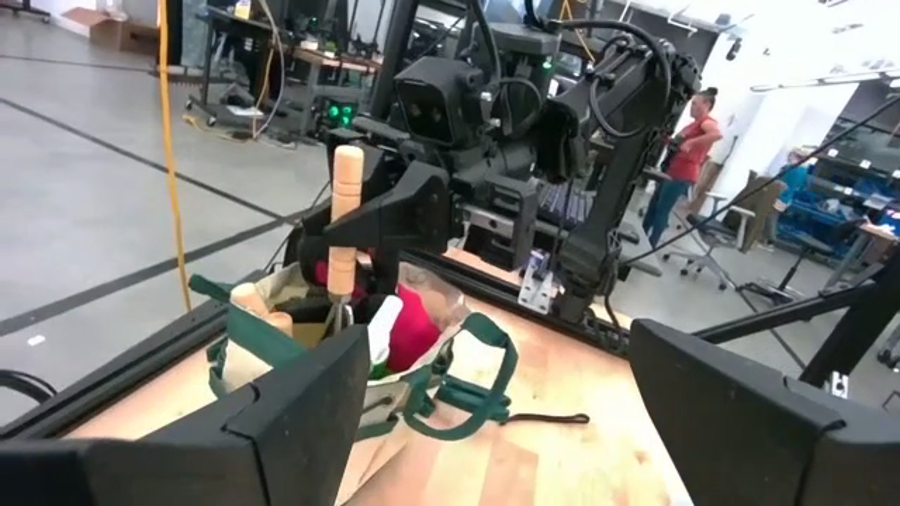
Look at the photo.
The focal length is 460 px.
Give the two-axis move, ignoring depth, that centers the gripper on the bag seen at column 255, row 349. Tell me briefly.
11.9 centimeters to the left and 7.6 centimeters down, roughly.
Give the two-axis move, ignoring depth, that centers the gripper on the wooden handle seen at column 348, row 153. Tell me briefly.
7.1 centimeters to the left and 2.2 centimeters up, roughly.
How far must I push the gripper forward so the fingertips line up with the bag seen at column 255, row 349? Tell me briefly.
That'd be 11.9 centimeters.
